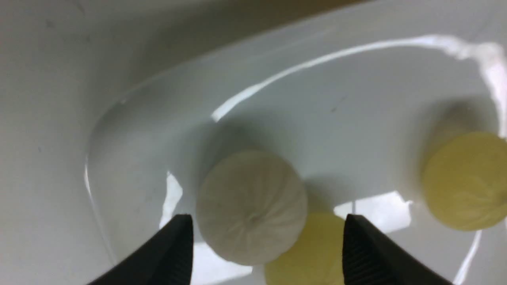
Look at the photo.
Judging by the image, how wide do you think the off-white bun at (252,203) is? Roughly is fine. 0.05 m
